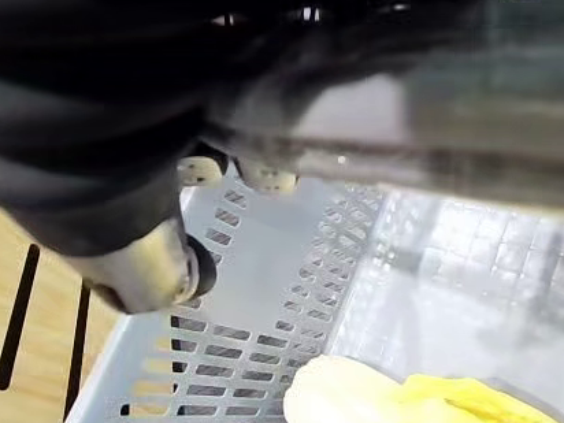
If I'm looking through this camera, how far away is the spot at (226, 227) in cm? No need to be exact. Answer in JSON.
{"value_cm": 25}

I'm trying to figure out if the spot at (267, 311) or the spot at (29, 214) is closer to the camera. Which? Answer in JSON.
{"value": "spot at (29, 214)"}

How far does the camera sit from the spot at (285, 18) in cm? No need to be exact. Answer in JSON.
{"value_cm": 7}

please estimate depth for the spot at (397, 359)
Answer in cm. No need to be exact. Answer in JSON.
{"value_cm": 33}

